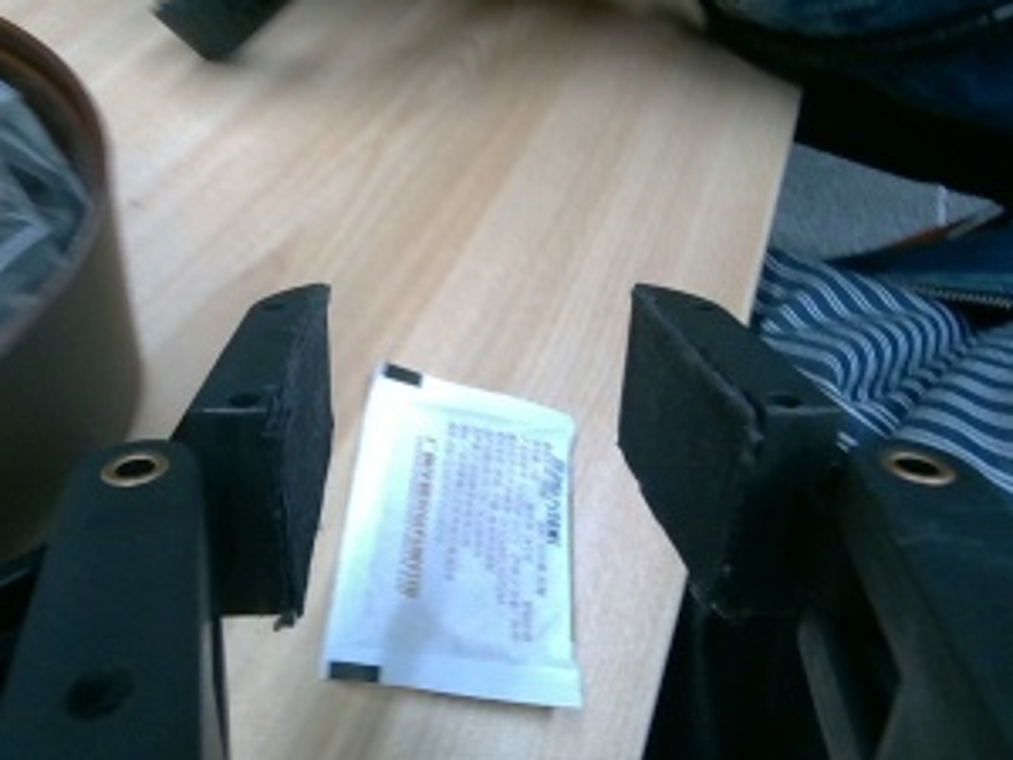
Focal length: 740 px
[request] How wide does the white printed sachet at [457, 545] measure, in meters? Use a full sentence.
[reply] The width across the white printed sachet at [457, 545] works out to 0.050 meters.
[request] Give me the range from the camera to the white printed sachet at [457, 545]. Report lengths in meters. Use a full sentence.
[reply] Seen from the camera, the white printed sachet at [457, 545] lies at a depth of 0.157 meters.
